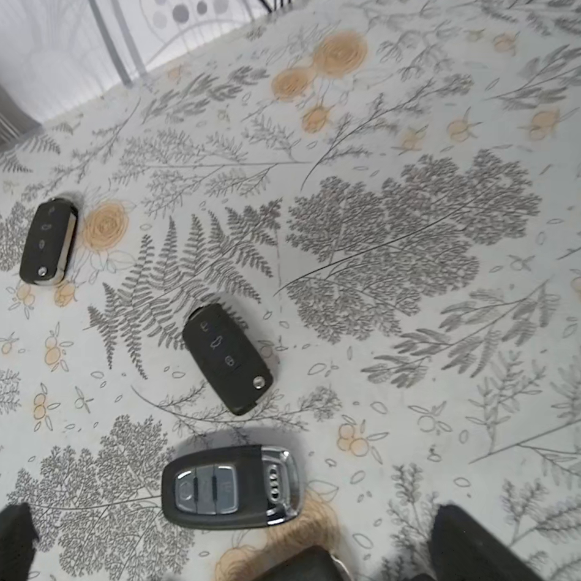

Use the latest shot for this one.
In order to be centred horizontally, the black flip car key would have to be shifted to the right.
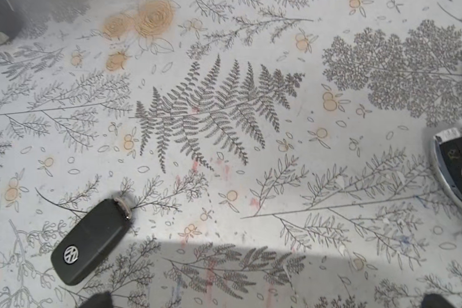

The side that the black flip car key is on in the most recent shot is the left.
